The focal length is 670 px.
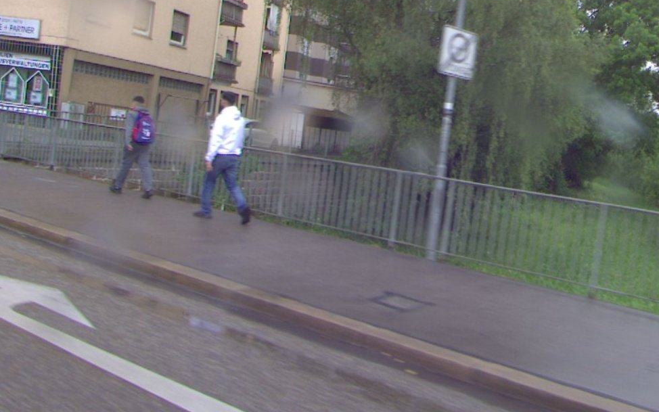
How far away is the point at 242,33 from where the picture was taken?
135 ft

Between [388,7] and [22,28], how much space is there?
1322 centimetres

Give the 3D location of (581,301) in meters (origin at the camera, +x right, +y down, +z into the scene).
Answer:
(7.61, 2.82, 19.44)

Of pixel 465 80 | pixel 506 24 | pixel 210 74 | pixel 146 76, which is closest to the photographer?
pixel 465 80

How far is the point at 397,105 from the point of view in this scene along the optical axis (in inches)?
1018

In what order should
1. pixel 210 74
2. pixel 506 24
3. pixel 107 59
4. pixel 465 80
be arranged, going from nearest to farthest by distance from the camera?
pixel 465 80, pixel 506 24, pixel 107 59, pixel 210 74

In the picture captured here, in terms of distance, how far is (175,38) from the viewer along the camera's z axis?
104 feet

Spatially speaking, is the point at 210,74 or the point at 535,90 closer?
the point at 535,90

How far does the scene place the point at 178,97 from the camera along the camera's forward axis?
31910mm

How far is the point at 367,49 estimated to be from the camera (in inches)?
985

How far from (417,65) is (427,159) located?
10.1ft

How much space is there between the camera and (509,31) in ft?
67.8

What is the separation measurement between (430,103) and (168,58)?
41.7 feet

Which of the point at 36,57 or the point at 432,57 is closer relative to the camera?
the point at 432,57

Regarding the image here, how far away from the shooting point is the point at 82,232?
813 cm

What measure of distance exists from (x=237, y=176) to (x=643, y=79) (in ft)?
186

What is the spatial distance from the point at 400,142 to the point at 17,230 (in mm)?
18615

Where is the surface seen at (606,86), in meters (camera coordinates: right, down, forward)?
(25.41, -10.50, 57.74)

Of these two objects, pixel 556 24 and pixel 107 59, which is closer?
pixel 556 24

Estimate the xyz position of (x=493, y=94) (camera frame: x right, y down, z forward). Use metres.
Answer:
(6.03, -3.93, 23.73)

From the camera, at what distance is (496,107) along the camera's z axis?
2427 centimetres

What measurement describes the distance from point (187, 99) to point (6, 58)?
25.1 ft

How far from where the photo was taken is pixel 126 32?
92.0 feet
